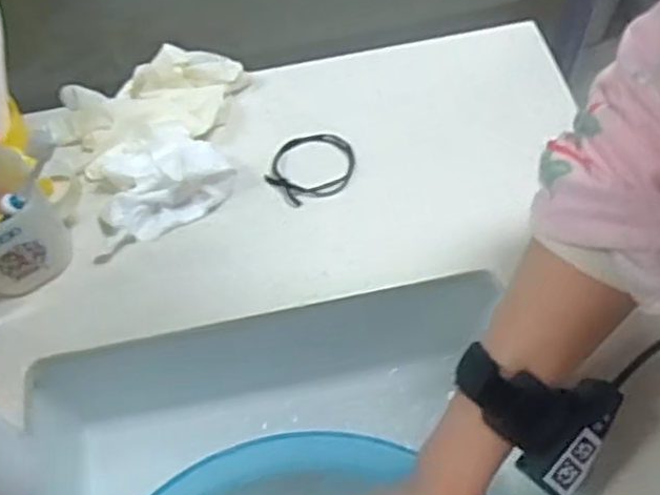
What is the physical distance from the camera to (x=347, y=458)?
1.615 ft

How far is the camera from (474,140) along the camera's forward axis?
59.7cm

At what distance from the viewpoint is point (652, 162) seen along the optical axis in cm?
34.0

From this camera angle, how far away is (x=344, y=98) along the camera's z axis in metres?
0.617

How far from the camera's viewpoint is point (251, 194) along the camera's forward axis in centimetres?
56.6

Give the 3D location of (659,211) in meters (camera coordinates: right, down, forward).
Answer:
(0.153, -0.017, 0.348)

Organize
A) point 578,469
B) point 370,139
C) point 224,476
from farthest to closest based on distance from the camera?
point 370,139 > point 224,476 > point 578,469

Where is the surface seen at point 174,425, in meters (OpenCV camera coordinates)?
(-0.132, 0.151, 0.616)

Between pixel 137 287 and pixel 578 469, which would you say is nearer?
pixel 578 469

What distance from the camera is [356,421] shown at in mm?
628

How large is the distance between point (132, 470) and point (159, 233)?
0.687 feet

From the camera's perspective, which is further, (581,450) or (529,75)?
(529,75)

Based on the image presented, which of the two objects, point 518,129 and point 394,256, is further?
point 518,129

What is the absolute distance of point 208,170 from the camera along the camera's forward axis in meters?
0.537

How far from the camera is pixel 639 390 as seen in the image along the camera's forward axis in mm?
471

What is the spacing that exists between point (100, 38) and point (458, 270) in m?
0.394

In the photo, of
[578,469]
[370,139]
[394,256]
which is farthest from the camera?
[370,139]

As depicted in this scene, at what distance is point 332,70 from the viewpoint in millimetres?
635

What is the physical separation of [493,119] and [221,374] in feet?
1.024

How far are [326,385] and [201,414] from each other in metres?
0.110

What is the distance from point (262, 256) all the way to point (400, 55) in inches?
9.12

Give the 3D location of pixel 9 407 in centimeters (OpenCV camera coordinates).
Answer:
(-22.3, 11.1, 49.9)

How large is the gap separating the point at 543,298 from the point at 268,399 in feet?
1.029
